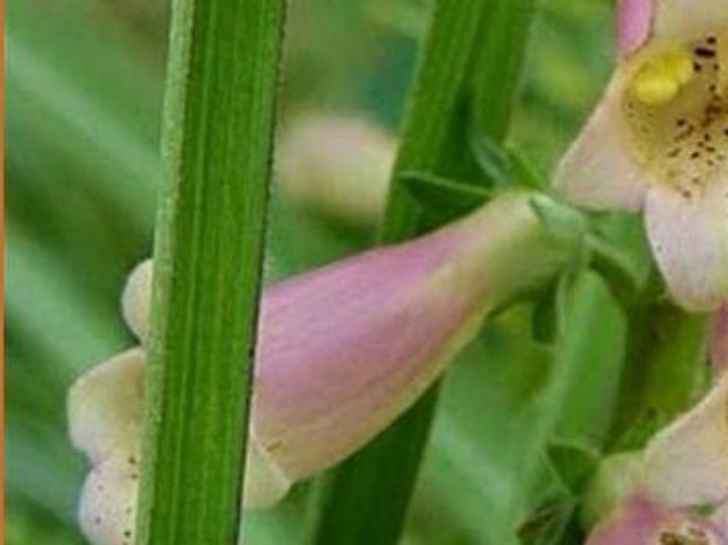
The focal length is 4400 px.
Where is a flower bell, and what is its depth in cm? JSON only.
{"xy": [318, 357], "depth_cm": 31.1}
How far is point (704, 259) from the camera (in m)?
0.282
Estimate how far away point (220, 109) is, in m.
0.270
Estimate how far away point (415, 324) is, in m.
0.315
